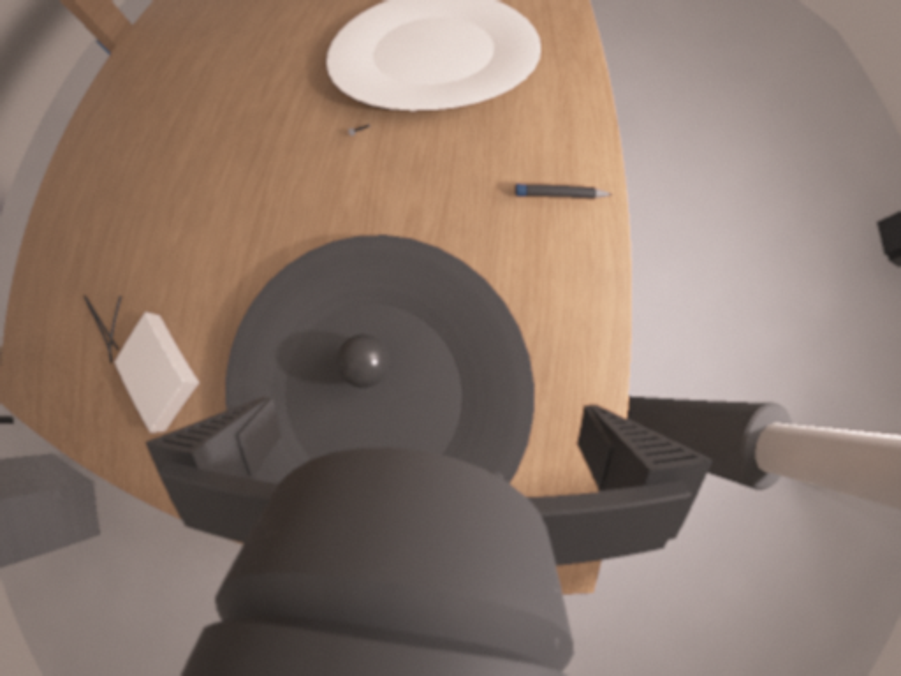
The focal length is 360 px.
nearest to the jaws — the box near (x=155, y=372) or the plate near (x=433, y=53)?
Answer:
the box
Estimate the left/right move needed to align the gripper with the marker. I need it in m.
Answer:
right by 0.101 m
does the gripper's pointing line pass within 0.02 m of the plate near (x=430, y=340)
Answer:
no
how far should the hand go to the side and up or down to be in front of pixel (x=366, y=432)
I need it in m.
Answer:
left by 0.062 m; down by 0.099 m
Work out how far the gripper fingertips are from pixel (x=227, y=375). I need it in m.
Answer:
approximately 0.248 m
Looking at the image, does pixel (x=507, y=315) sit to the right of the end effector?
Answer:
yes
